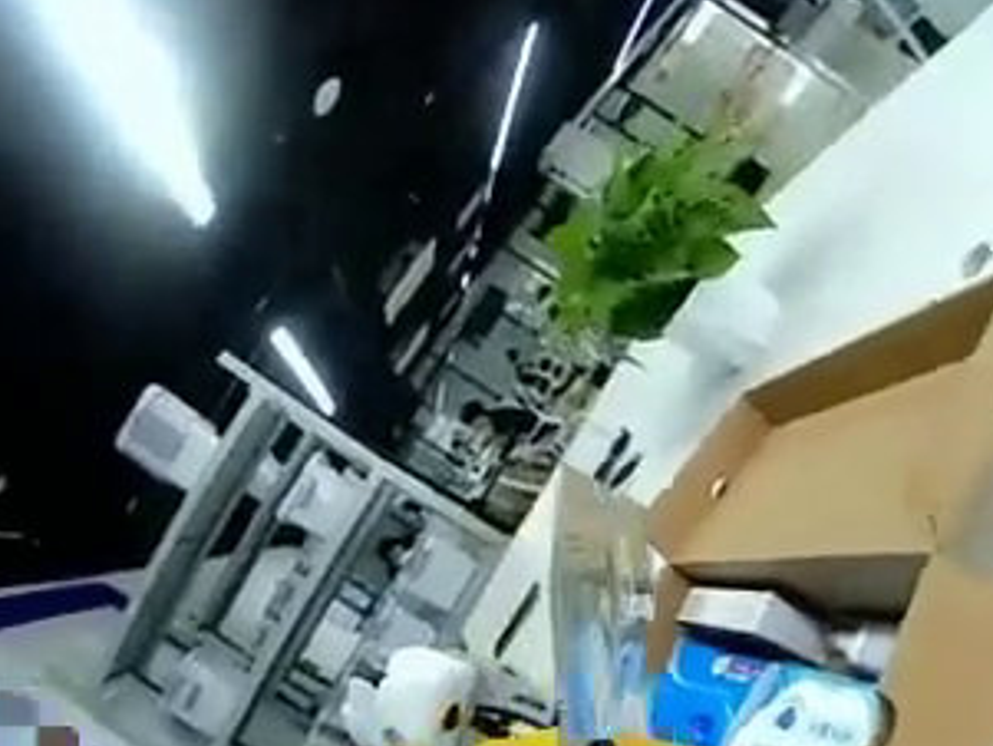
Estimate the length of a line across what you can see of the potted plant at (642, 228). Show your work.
Real span ≈ 16.2 cm
Opposite edges: (604, 186), (695, 286)
Span in pixels = √((695 − 604)² + (286 − 186)²) = 135 px
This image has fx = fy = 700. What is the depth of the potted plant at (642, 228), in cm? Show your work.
Depth = focal length × real span / span in pixels = 700 × 16.2 / 135 = 84.0 cm
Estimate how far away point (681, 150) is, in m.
0.76
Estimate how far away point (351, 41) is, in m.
2.96
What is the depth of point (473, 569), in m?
2.46
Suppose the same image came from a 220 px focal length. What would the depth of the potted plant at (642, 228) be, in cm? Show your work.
Depth = focal length × real span / span in pixels = 220 × 16.2 / 135 = 26.4 cm
